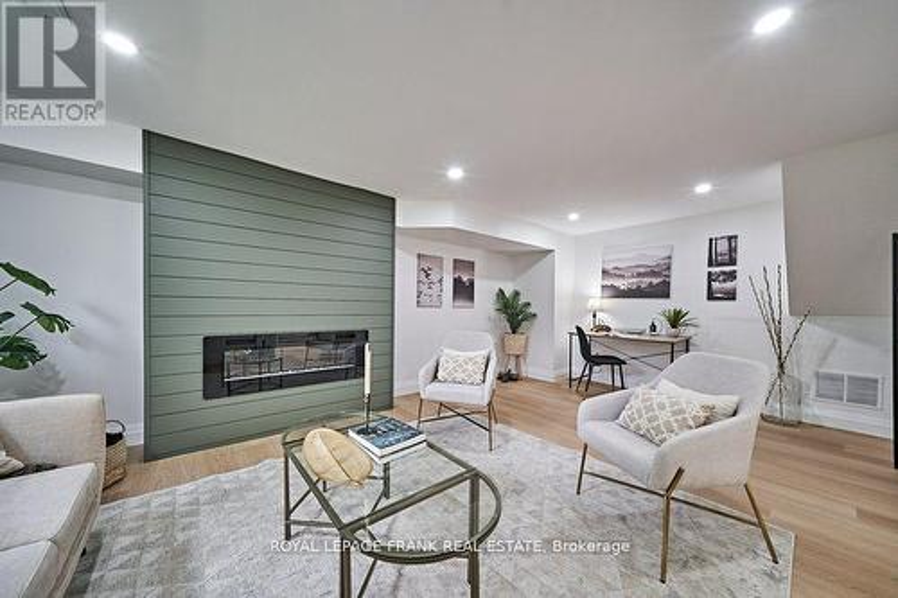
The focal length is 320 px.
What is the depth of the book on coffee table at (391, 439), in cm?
159.3
